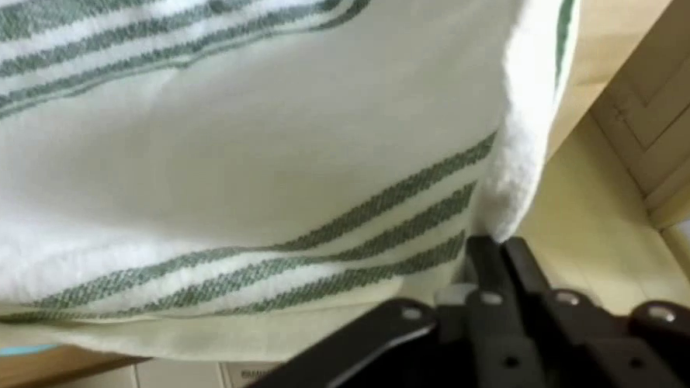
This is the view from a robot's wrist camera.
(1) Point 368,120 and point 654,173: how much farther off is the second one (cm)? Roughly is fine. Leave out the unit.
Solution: 60
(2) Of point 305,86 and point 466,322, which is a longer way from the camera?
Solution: point 305,86
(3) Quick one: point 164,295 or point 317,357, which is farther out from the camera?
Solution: point 164,295
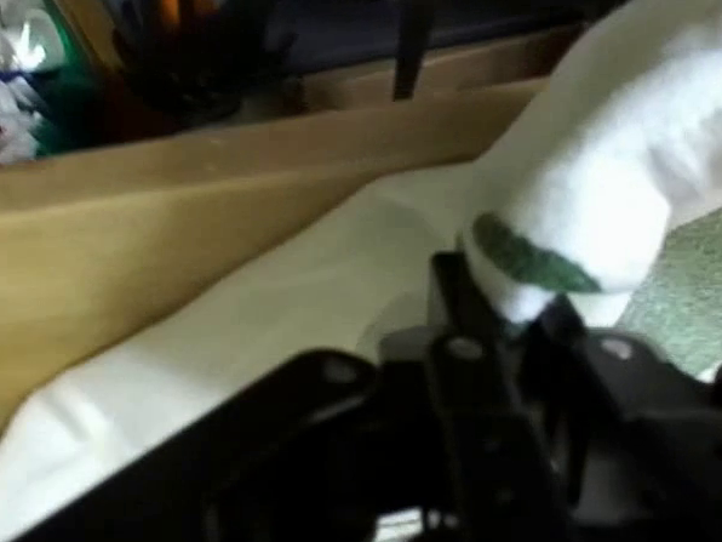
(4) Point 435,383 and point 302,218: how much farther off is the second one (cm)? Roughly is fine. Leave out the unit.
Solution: 13
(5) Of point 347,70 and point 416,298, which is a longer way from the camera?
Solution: point 347,70
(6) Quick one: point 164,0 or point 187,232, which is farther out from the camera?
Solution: point 164,0
